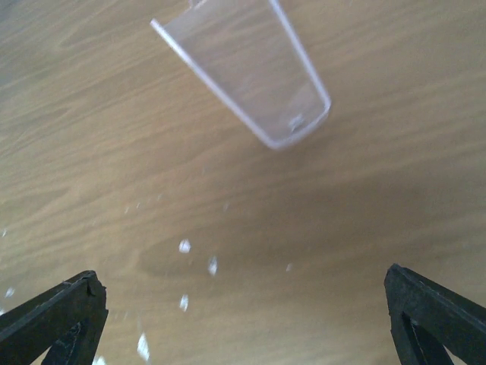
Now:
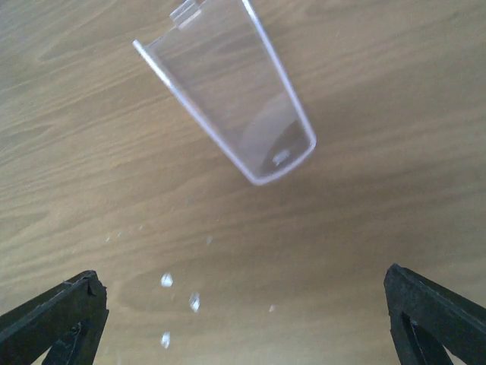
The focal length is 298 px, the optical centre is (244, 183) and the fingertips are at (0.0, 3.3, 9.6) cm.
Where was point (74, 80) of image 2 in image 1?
[93, 64]
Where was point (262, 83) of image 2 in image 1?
[276, 56]
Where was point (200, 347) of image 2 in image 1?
[217, 309]
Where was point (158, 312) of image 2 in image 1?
[176, 276]
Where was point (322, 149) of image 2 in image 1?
[336, 113]
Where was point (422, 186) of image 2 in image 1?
[436, 145]
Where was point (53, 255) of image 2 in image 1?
[74, 228]
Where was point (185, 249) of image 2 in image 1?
[202, 216]
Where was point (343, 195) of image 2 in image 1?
[357, 156]
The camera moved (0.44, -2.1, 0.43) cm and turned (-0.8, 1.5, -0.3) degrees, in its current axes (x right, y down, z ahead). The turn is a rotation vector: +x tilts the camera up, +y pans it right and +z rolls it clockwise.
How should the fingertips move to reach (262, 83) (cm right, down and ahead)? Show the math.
Match in image 1: (276, 56)
Lens distortion: small
With the camera's turn undone = (276, 56) rotated by (0.8, -1.5, 0.3) degrees = (269, 52)
Disparity in y = 52 - 83 = -31 px
Pixels from centre = 52 - 183 = -131 px
Depth = (focal length · move down - pixels from centre · move ahead) / disparity = (298 · (-2.1) - (-131) · 0.43) / (-31) = (-625.8 - (-56.33)) / (-31) = -569.47 / (-31) = 18.4 cm
Right of the camera = (x - centre x) · depth / focal length = (262 - 244) · 18.4 / 298 = 1.1 cm
Down from the camera = (y - centre y) · depth / focal length = (83 - 183) · 18.4 / 298 = -6.2 cm
Offset = (right, down, depth) - fingertips = (1.1, -6.2, 18.4) - (0.0, 3.3, 9.6) = (1.1, -9.5, 8.8) cm
Between the fingers? no
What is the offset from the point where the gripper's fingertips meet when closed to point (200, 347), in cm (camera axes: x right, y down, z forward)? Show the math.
Match in image 1: (217, 309)
Lens distortion: small
With the camera's turn undone = (217, 309) rotated by (0.8, -1.5, 0.3) degrees = (209, 304)
Disparity in y = 304 - 347 = -43 px
Pixels from centre = 304 - 183 = 121 px
Depth = (focal length · move down - pixels from centre · move ahead) / disparity = (298 · (-2.1) - 121 · 0.43) / (-43) = (-625.8 - 52.03) / (-43) = -677.83 / (-43) = 15.8 cm
Right of the camera = (x - centre x) · depth / focal length = (200 - 244) · 15.8 / 298 = -2.3 cm
Down from the camera = (y - centre y) · depth / focal length = (347 - 183) · 15.8 / 298 = 8.7 cm
Offset = (right, down, depth) - fingertips = (-2.3, 8.7, 15.8) - (0.0, 3.3, 9.6) = (-2.3, 5.4, 6.2) cm
Between the fingers? no
